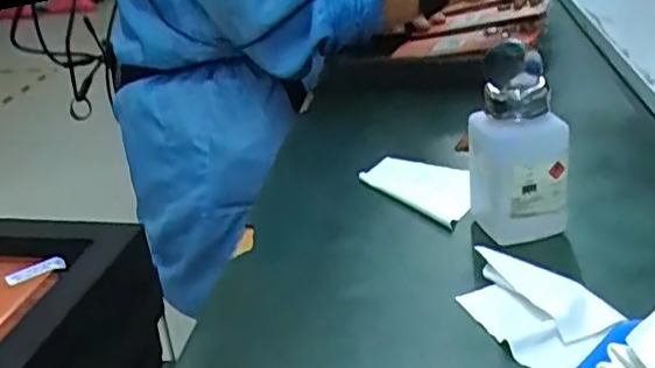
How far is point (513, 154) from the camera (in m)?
0.423
